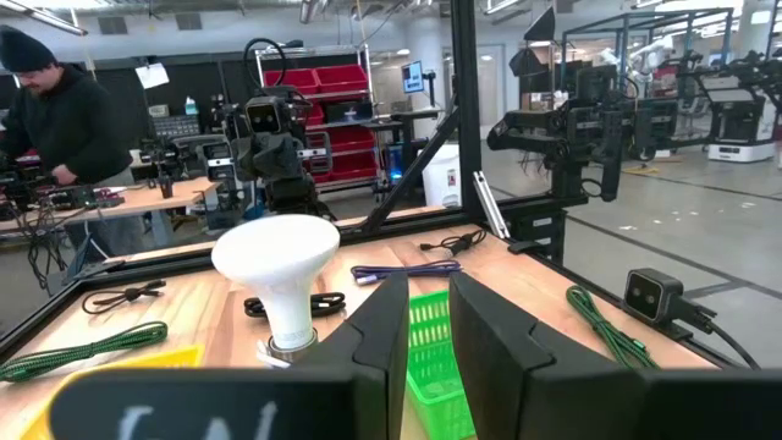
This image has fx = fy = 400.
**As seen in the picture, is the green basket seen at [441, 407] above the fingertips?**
Nope

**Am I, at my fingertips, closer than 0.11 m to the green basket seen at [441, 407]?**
Nope

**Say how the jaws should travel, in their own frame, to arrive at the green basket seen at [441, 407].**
Right by 0.023 m; down by 0.162 m; forward by 0.121 m

